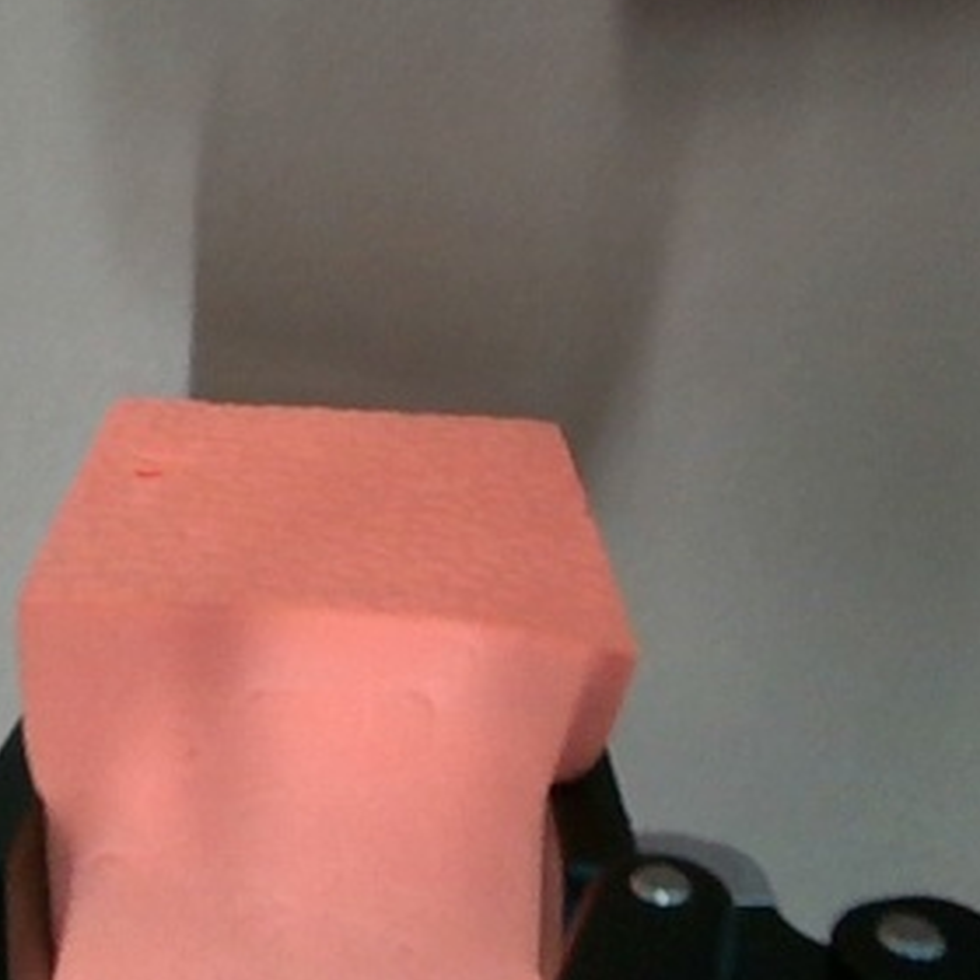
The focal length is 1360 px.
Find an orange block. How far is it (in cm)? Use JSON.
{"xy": [327, 638], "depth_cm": 12.5}
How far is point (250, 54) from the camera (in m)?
0.199
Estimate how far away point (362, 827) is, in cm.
13.0
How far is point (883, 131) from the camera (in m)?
0.197
